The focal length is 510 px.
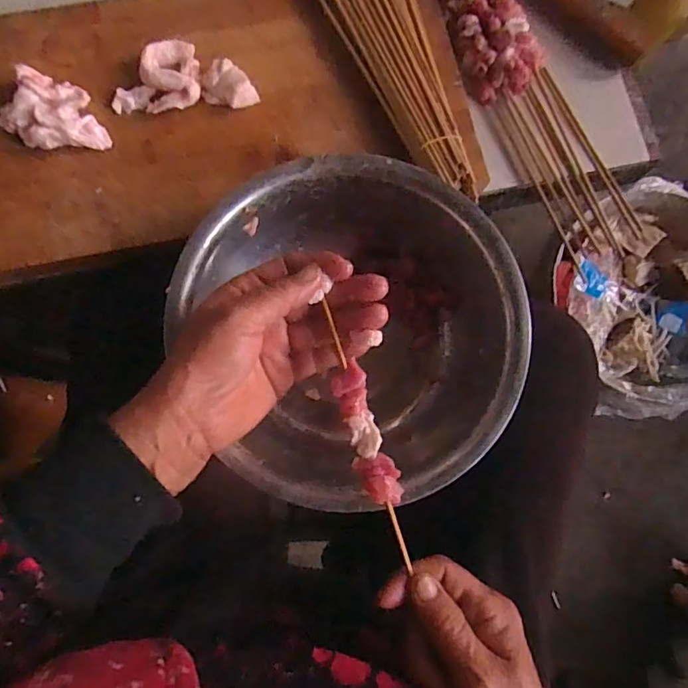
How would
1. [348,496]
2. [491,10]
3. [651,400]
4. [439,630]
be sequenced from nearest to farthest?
[439,630]
[348,496]
[491,10]
[651,400]

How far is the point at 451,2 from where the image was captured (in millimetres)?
422

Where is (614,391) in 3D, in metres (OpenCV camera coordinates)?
(0.304, 0.053, 0.575)

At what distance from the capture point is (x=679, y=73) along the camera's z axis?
928mm

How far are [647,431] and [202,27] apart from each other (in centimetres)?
81.2

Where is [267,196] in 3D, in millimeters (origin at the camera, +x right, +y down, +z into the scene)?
(-52, -99, 345)

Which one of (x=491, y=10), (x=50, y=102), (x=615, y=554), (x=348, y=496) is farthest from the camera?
(x=615, y=554)

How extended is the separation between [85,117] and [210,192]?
4.00 inches

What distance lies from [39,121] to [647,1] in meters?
0.883

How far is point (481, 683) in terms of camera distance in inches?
10.21

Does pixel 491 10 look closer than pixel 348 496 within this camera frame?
No

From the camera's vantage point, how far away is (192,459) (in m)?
0.272

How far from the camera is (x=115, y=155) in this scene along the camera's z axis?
0.381 metres

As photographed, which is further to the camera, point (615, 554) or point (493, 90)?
point (615, 554)

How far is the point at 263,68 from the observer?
397 mm

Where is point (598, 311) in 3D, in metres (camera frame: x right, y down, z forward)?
(0.306, -0.039, 0.617)

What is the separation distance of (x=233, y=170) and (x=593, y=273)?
1.438 ft

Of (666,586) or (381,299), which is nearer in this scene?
(381,299)

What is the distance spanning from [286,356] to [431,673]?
0.192 meters

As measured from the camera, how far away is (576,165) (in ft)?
1.354

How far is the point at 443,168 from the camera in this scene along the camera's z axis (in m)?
0.369

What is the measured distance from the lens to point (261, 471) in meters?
0.312

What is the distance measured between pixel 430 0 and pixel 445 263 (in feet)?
0.716
